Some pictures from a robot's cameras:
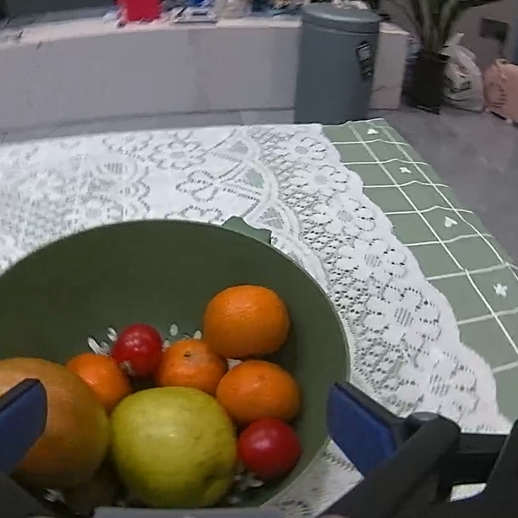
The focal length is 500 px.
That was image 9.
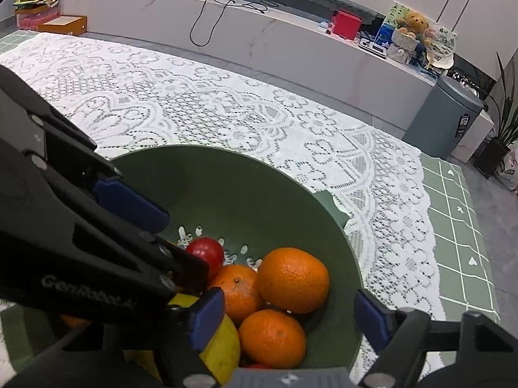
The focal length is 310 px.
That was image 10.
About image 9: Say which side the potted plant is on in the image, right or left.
right
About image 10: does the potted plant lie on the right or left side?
right
